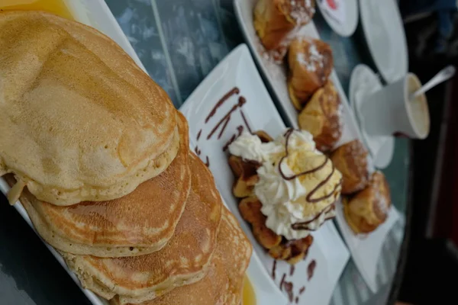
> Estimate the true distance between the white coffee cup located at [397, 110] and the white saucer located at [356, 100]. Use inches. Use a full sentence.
The segment joining the white coffee cup located at [397, 110] and the white saucer located at [356, 100] has a length of 2.4 inches.
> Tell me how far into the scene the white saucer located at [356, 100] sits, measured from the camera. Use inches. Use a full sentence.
By my estimate, the white saucer located at [356, 100] is 33.2 inches from the camera.
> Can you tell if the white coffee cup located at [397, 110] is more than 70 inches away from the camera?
No.
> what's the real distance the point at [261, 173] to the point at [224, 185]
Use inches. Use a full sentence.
The segment joining the point at [261, 173] and the point at [224, 185] has a length of 1.5 inches.
